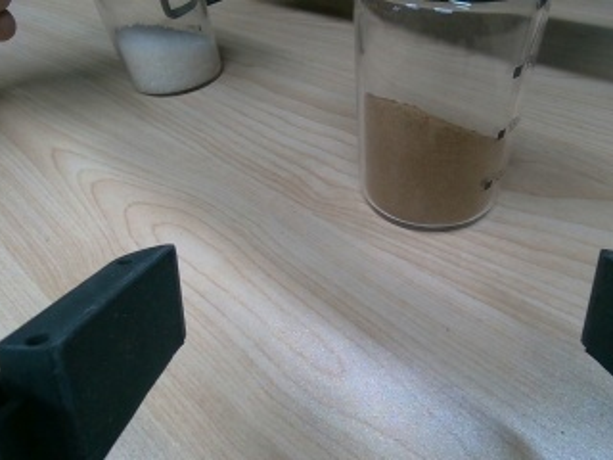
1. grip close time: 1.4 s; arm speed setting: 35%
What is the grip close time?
The grip close time is 1.4 s.
2. Estimate the distance that separates point <299, 238> and point <359, 409>. In millimeters, please.
~58 millimetres
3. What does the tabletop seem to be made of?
Wood or wood-look laminate
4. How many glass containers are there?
There are two glass containers.
5. Find out if the white-powder jar at <163, 45> is farther than 90 millimetres from the camera
Yes or no?
Yes
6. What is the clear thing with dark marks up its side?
A glass beaker or measuring cup
7. What is the direct line distance between the white-powder jar at <163, 45> and the brown-powder jar at <441, 115>? In millimeters, please.
~152 millimetres
